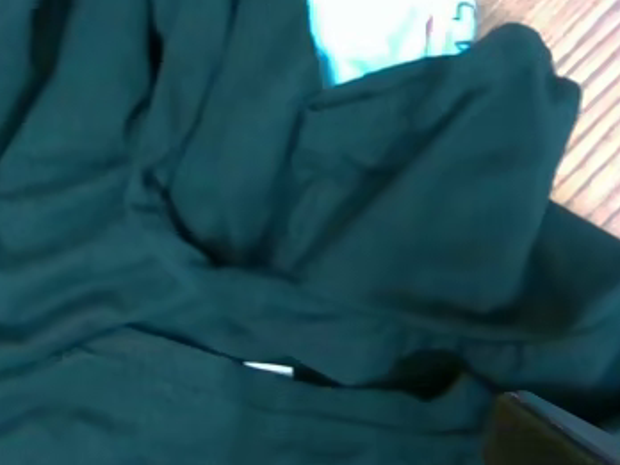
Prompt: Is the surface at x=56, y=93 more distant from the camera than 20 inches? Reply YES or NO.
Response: NO

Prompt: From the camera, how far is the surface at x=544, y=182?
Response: 11.3 inches

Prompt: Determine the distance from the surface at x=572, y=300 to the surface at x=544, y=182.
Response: 2.2 inches

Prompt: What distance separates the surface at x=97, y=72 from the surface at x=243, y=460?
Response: 8.5 inches

